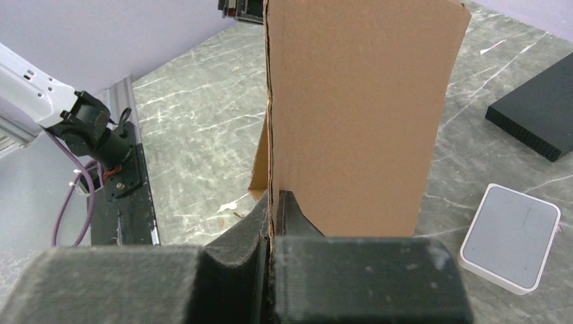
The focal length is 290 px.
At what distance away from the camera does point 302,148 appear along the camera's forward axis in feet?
0.495

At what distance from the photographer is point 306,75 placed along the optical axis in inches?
5.43

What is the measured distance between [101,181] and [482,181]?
2.122ft

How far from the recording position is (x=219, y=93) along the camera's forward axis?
62.7cm

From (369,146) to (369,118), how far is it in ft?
0.057

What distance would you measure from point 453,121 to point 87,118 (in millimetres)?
582

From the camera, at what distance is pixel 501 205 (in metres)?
0.327

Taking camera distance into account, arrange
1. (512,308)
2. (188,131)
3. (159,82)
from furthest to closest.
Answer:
(159,82) → (188,131) → (512,308)

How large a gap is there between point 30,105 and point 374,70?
1.698 ft

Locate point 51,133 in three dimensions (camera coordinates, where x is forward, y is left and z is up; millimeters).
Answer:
(474, 394, 44)

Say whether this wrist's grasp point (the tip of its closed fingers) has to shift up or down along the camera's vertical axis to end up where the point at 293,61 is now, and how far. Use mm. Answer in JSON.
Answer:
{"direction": "up", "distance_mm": 64}

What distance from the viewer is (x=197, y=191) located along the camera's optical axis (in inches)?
19.48

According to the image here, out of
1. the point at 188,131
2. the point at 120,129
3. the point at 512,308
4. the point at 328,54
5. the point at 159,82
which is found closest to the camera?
the point at 328,54

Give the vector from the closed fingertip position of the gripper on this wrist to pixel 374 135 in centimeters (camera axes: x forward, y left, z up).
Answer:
(2.4, -5.4, 3.4)

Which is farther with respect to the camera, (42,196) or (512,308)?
(42,196)

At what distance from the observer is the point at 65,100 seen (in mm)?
464

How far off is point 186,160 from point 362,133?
442mm

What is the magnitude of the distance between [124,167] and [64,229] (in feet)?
0.494

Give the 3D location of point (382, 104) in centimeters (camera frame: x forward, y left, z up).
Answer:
(16.8, -5.2, 3.2)

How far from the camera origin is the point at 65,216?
55.2 centimetres

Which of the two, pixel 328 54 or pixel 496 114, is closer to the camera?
pixel 328 54

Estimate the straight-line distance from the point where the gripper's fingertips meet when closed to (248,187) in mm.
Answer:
327

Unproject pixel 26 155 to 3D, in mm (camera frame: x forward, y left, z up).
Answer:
(713, 654, 12)

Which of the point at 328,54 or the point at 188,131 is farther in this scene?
the point at 188,131

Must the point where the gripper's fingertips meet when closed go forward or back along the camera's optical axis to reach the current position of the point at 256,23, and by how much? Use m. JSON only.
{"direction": "forward", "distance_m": 0.167}

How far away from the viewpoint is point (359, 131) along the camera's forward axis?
167mm

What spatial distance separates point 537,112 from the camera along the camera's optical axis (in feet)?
1.219
